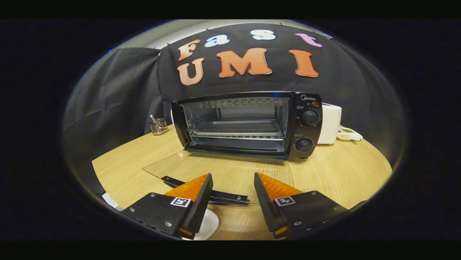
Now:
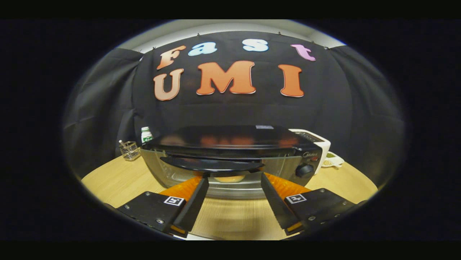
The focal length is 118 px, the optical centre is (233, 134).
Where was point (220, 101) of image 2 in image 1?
[241, 81]
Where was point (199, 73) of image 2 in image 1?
[219, 60]
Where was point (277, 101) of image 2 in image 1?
[294, 80]
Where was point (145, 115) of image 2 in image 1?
[172, 101]
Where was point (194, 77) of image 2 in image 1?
[214, 64]
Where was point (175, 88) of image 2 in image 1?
[199, 74]
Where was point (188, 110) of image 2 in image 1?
[212, 93]
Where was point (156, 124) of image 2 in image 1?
hidden
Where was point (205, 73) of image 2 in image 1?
[223, 60]
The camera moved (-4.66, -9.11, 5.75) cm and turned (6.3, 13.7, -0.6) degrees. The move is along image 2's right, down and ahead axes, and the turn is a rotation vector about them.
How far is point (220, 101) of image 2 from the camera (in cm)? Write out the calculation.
Same point in image 1: (241, 81)
Lens distortion: too large to triangulate
Estimated depth ≈ 77.3 cm
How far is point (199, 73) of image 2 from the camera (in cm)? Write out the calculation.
Same point in image 1: (219, 60)
Lens distortion: too large to triangulate
Estimated depth ≈ 70.9 cm
